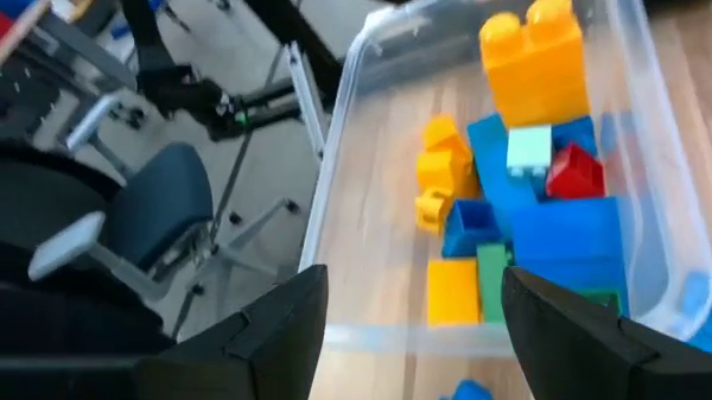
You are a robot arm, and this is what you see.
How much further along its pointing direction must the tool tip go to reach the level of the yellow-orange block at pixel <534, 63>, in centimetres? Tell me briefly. 19 cm or so.
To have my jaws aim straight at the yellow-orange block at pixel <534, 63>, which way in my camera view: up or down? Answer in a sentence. Head up to aim at the yellow-orange block at pixel <534, 63>.
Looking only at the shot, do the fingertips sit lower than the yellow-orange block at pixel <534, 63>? Yep.
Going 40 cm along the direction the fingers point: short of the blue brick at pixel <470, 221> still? nope
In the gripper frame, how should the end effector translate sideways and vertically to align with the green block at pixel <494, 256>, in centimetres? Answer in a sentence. In gripper coordinates, pointing the fingers straight at the green block at pixel <494, 256> calls for a shift of 7 cm to the right and 6 cm down.
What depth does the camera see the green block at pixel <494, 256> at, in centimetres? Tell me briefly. Approximately 26 cm.
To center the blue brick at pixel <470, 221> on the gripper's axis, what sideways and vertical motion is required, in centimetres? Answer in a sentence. The sideways and vertical offset from the gripper's axis to the blue brick at pixel <470, 221> is 6 cm to the right and 5 cm down.
